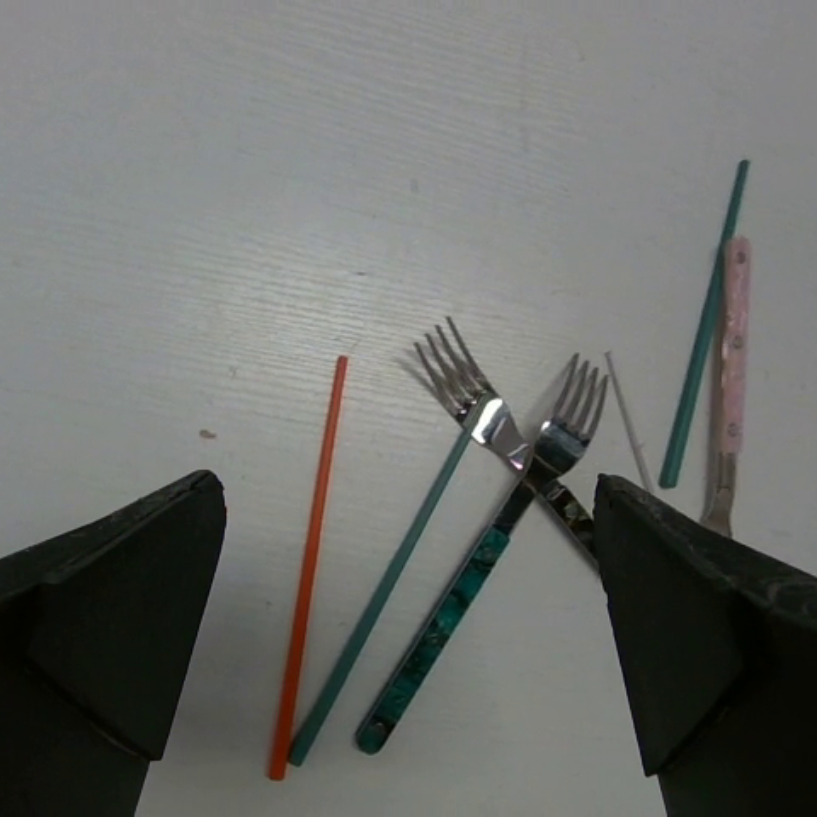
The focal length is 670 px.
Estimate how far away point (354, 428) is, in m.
0.308
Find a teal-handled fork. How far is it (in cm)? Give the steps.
Location: (565, 434)
Edge pixels: (379, 750), (598, 369)
Apparent size = sqrt((598 - 379)^2 + (750 - 369)^2) = 439 px
True size: about 20.7 cm
Distance from the camera = focal length * true size / apparent size = 670 * 20.7 / 439 = 31.6 cm
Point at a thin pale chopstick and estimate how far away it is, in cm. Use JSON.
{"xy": [630, 426], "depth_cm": 34.1}
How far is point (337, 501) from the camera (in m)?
0.305
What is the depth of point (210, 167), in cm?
30.0
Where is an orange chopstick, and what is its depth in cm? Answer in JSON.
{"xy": [285, 722], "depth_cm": 29.1}
